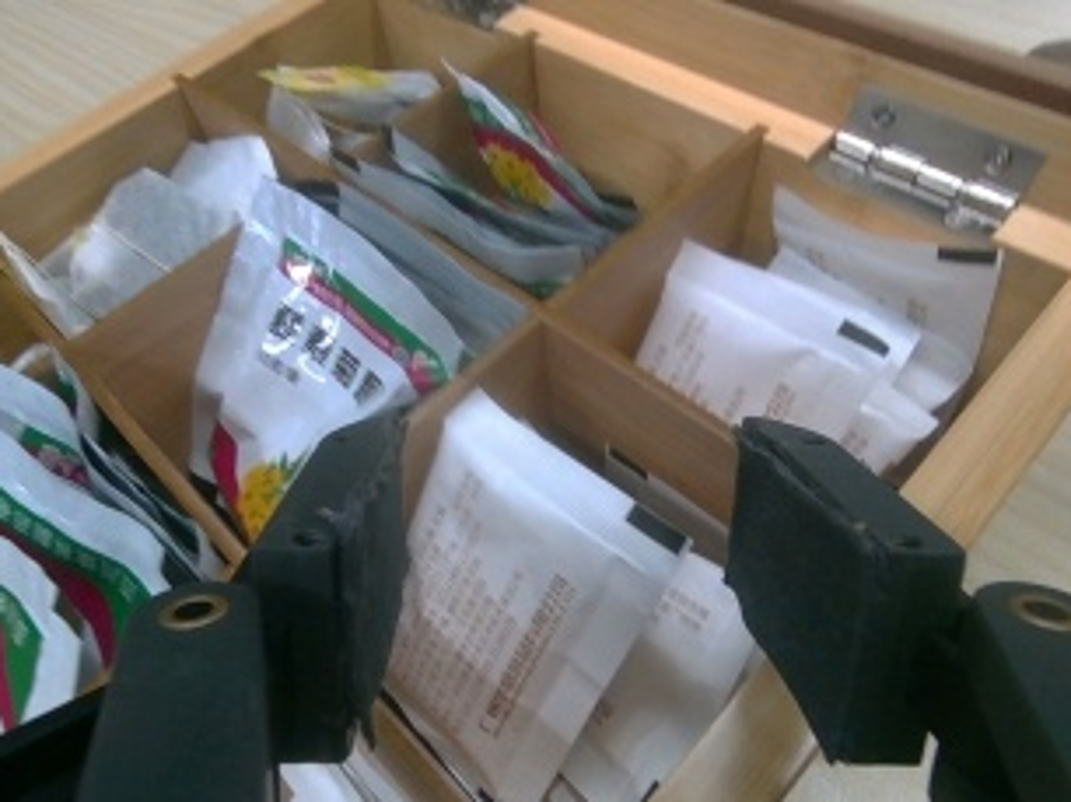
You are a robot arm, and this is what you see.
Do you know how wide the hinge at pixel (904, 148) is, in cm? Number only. 1.8
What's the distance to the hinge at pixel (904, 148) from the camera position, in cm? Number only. 15.7
